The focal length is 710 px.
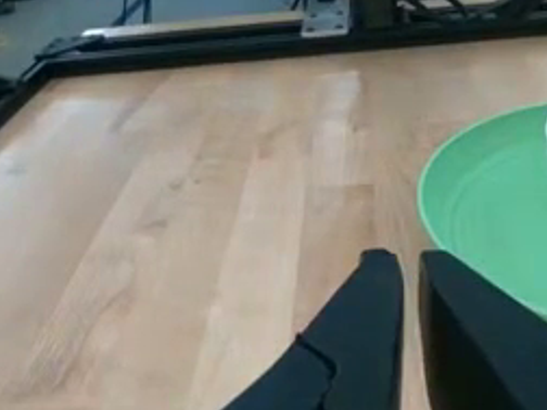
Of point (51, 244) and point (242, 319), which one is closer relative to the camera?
point (242, 319)

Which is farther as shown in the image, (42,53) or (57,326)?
(42,53)

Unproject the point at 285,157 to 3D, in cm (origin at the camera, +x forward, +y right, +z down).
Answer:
(55.8, 1.1, -3.8)

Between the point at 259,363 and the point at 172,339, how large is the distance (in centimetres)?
5.4

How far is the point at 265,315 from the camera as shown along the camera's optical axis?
394 millimetres

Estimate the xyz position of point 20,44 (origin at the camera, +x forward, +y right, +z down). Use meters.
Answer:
(3.973, -1.376, -0.888)

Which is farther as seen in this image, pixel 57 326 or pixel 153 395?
pixel 57 326

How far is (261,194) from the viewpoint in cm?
51.2

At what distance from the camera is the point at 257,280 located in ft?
1.39

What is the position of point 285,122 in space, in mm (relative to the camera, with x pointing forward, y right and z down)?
(613, 12, -72)

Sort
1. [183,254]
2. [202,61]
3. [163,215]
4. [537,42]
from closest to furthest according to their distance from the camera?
[183,254], [163,215], [537,42], [202,61]

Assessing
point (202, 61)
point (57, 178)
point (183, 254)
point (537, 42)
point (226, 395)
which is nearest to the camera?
point (226, 395)

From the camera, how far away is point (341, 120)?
0.60 m

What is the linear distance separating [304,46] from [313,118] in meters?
0.17

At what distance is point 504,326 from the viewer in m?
0.08

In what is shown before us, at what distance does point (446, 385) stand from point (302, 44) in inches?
27.50

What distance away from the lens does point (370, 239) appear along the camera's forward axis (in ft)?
1.45

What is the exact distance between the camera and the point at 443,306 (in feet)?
0.28

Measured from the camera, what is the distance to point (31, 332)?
16.36 inches

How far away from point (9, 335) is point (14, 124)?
1.111ft

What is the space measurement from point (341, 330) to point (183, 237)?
15.98 inches

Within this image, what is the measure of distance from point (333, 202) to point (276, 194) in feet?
0.15

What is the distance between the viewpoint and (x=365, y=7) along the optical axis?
73.4 centimetres
